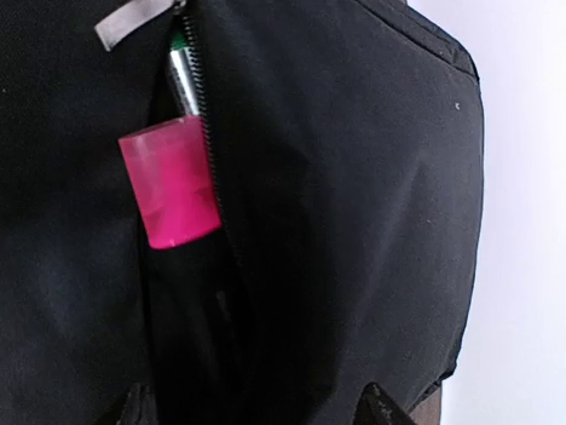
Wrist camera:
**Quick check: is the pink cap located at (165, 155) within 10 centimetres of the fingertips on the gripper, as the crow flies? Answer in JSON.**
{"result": true}

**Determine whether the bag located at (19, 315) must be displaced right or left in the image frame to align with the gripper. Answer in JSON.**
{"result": "right"}

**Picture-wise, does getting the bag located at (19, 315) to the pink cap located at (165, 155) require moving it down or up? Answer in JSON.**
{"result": "up"}

